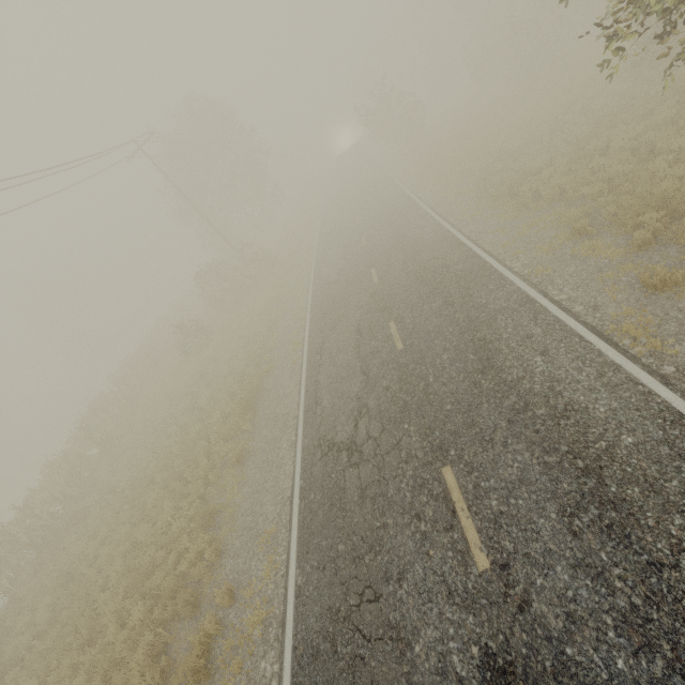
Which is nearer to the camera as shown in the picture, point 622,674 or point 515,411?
point 622,674

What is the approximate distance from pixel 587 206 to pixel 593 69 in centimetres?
1538

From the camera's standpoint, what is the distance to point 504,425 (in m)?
6.38

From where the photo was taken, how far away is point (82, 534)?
40.3 feet

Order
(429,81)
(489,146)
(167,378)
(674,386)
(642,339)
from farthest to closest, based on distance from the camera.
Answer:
(429,81)
(167,378)
(489,146)
(642,339)
(674,386)

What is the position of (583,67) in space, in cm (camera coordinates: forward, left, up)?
(1955, -1377, 1567)

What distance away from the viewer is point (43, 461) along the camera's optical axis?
88.6 ft

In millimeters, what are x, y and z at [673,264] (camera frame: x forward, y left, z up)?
(7160, -6925, 1622)

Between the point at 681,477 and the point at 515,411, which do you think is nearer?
the point at 681,477

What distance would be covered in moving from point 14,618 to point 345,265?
17778 millimetres

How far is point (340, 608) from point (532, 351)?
20.0 feet

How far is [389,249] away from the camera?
52.6 feet

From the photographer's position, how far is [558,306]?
793cm

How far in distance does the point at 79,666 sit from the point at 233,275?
72.4 feet

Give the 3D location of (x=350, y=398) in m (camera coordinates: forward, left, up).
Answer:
(9.59, -0.22, -1.57)

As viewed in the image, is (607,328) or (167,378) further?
(167,378)

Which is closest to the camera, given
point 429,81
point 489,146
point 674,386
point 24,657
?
point 674,386

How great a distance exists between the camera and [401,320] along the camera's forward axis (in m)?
11.0

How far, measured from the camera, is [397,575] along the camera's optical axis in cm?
554
